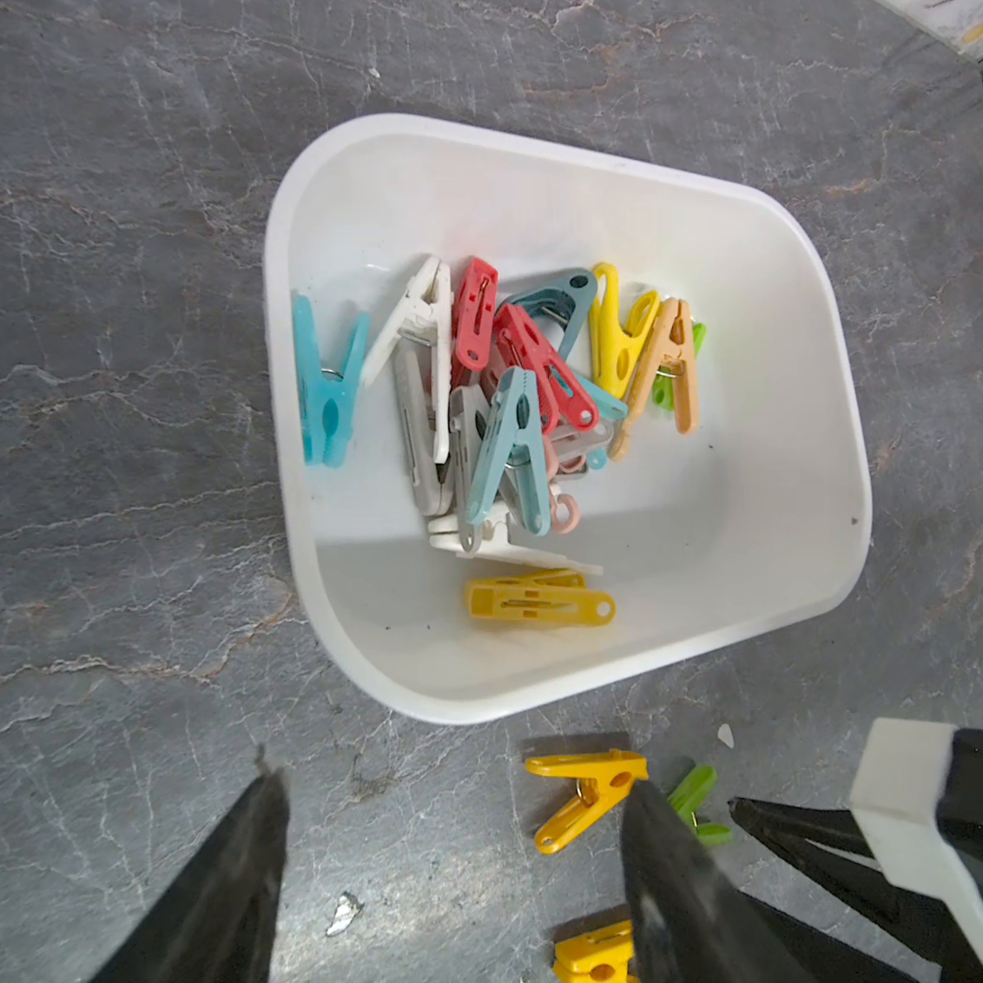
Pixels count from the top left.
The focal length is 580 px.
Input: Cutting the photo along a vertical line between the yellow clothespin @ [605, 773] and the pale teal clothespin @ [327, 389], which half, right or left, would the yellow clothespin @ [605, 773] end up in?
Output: Right.
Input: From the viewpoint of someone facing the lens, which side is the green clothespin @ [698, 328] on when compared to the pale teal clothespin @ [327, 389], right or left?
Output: Left.
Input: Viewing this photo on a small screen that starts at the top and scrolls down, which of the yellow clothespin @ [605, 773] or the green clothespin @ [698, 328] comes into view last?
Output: The yellow clothespin.
